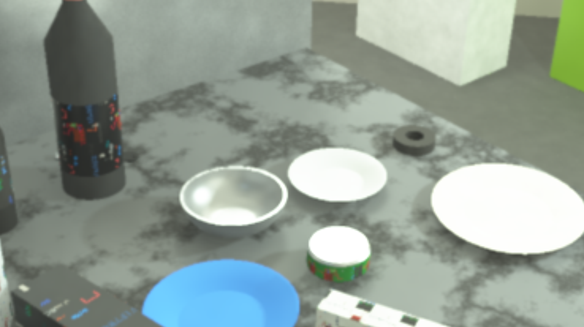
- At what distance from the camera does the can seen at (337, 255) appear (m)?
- Approx. 1.24 m.
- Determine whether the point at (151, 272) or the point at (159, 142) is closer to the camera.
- The point at (151, 272).
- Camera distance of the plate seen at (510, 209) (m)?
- Approx. 1.38 m.
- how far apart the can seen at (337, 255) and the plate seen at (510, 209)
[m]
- Approx. 0.31 m.
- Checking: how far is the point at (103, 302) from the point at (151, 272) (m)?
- Approx. 0.16 m.
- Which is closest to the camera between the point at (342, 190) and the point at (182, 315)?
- The point at (182, 315).
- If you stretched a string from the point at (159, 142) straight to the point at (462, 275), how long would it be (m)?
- Approx. 0.56 m.
